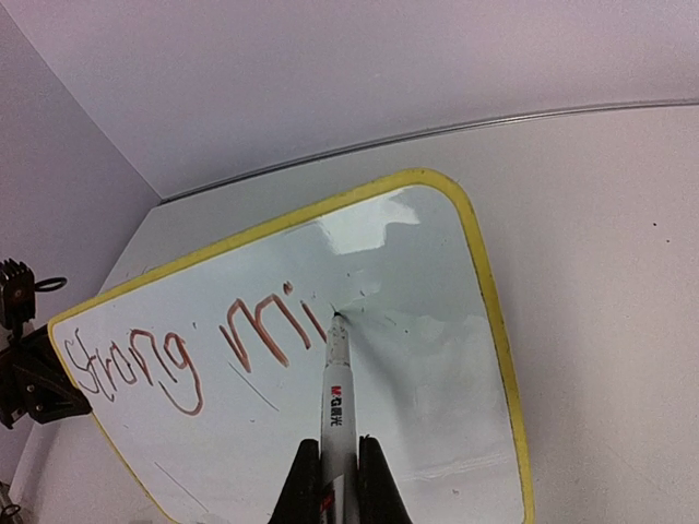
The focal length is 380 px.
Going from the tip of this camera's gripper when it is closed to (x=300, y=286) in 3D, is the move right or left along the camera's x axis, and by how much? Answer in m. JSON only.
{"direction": "left", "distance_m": 0.019}

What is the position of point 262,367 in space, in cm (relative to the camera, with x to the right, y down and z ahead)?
(-3.8, 4.9, 17.3)

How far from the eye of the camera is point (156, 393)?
0.201m

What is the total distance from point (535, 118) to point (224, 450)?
0.512 meters

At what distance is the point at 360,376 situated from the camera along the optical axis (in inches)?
6.29

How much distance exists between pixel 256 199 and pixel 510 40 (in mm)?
444

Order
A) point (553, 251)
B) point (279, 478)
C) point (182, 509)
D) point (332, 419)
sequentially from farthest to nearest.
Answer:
1. point (553, 251)
2. point (182, 509)
3. point (279, 478)
4. point (332, 419)

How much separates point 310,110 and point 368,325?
0.506 m

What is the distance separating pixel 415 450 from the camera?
0.544 ft

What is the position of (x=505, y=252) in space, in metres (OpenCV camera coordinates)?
(0.151, -0.011, 0.326)

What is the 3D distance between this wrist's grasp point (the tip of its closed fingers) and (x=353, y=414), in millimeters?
12

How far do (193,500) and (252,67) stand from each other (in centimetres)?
56.7

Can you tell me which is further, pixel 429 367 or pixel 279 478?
pixel 279 478

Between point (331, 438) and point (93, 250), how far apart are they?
2.644 feet

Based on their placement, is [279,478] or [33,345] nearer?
[279,478]

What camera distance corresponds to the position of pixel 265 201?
0.573m

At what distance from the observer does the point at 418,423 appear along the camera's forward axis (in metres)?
0.161

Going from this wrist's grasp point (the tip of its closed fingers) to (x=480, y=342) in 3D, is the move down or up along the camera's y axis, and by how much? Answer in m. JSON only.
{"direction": "up", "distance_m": 0.020}

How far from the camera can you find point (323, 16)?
1.412 feet

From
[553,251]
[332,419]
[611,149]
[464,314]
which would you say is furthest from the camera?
[611,149]

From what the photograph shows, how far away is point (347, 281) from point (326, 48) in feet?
1.479

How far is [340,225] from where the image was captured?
0.464ft

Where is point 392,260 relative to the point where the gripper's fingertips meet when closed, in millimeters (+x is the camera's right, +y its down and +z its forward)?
(17, -53, 47)

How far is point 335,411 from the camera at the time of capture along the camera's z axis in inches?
4.00

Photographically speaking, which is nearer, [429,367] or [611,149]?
[429,367]

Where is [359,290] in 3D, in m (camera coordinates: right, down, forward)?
(0.007, 0.010, 0.148)

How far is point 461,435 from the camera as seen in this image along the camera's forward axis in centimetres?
15.7
